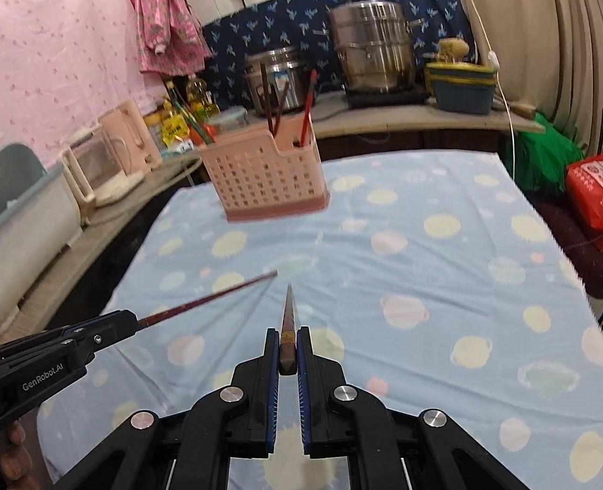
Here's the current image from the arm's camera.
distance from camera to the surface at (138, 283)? 434 mm.
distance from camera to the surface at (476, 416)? 168 mm.
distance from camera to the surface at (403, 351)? 237 mm.
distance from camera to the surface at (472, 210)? 369 mm.
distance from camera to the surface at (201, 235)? 502 mm.
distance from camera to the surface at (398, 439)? 60 mm.
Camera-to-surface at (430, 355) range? 226 mm.
